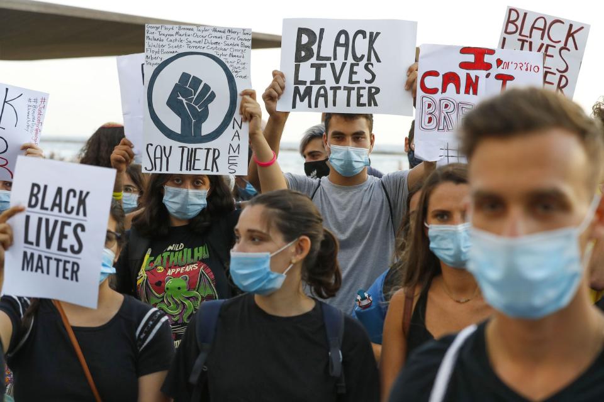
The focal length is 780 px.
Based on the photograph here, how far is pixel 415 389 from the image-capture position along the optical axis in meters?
1.86

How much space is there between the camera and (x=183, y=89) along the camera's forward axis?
193 inches

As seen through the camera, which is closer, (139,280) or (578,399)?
(578,399)

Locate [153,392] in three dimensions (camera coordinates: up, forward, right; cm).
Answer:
(-83, 335, -64)

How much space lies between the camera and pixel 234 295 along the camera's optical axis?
434 cm

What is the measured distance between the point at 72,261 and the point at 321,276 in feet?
3.78

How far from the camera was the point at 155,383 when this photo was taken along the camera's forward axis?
3.37 metres

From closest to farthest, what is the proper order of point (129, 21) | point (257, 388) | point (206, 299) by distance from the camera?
point (257, 388) < point (206, 299) < point (129, 21)

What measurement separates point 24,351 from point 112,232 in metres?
0.69

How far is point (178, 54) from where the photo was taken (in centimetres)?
491

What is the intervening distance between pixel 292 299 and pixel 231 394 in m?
0.52

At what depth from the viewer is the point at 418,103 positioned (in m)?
4.80

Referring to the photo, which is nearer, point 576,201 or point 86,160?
point 576,201

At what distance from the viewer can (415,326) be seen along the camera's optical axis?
10.6ft

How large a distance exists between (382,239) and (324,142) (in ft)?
3.13

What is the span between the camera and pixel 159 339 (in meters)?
3.44

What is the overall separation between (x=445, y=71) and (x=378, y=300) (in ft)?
5.75

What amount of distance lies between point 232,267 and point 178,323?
868mm

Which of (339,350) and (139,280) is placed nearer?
(339,350)

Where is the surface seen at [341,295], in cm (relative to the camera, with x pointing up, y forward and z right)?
(-53, 434, 22)

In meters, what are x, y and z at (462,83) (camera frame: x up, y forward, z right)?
(0.74, 4.91, 1.01)

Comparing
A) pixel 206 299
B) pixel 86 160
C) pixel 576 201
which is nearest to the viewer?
pixel 576 201

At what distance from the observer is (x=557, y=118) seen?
5.60ft
